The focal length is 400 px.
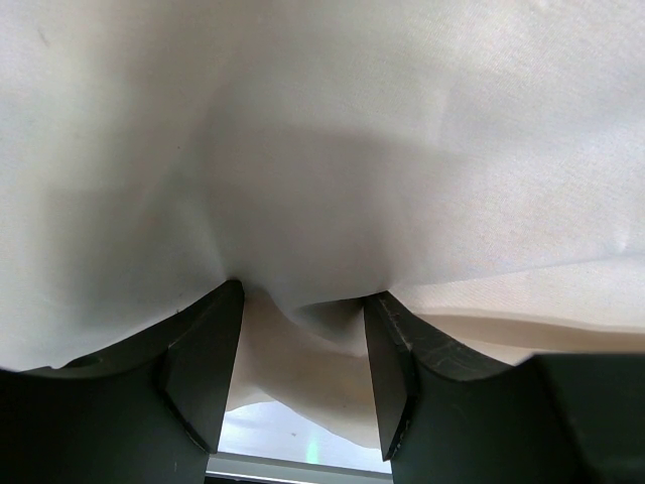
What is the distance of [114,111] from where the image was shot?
0.093 meters

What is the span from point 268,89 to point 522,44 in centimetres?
5.4

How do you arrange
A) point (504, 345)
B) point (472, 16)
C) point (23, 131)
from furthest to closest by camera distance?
1. point (504, 345)
2. point (23, 131)
3. point (472, 16)

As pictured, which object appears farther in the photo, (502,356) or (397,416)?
(502,356)

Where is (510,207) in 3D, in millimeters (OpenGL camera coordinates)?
(54, 11, -110)

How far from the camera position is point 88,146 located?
100 millimetres

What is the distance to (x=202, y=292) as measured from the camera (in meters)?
0.141

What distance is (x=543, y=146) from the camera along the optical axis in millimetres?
96

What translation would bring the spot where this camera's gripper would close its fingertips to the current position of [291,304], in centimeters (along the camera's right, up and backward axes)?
(-0.3, -0.4, 0.8)

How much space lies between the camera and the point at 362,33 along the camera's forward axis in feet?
0.261

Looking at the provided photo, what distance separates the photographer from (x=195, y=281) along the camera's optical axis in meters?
0.137

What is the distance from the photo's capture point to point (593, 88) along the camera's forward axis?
85mm

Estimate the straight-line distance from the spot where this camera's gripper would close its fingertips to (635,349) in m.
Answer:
0.137

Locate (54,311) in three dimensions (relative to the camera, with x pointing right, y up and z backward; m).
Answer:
(-0.101, -0.025, -0.152)

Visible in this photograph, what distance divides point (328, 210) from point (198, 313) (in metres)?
0.046

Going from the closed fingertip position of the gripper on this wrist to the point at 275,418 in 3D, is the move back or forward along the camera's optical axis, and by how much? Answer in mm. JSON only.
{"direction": "forward", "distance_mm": 68}

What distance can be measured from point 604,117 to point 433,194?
0.136 feet

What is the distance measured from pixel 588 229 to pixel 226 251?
10.9cm

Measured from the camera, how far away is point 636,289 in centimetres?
13.7

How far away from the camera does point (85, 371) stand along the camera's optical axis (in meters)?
0.065

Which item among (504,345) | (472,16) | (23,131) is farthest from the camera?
(504,345)

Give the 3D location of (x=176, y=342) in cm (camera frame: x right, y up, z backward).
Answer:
(-3.1, -2.1, -8.8)

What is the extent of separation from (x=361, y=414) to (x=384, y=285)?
104mm

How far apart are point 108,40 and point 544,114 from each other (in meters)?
0.097

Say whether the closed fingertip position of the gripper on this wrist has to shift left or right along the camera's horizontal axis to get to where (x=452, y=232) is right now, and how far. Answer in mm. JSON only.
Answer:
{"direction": "right", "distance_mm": 46}

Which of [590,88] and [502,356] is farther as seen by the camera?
[502,356]

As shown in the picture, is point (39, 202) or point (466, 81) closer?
point (466, 81)
